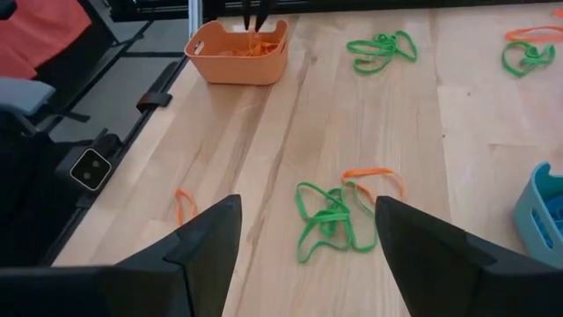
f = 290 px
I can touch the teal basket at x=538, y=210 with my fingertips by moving 7.4 inches right, 2.3 inches down and 3.8 inches forward.
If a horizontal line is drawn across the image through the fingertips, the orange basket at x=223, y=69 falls above it.
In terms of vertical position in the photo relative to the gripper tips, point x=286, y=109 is further up.
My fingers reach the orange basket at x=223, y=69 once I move 3.9 inches left, 1.3 inches up and 14.0 inches forward.
